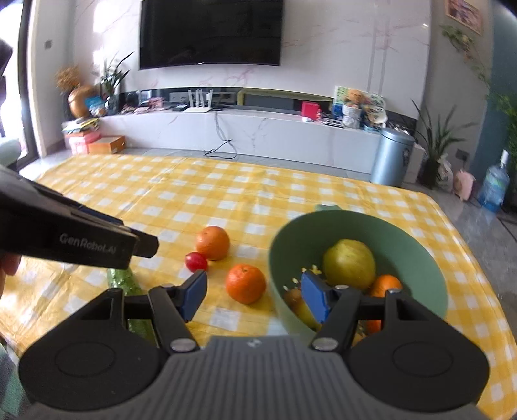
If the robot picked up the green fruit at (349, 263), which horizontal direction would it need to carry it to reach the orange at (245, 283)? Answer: left
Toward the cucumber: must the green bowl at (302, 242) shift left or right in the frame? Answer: left
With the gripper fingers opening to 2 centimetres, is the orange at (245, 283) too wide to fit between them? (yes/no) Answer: Yes
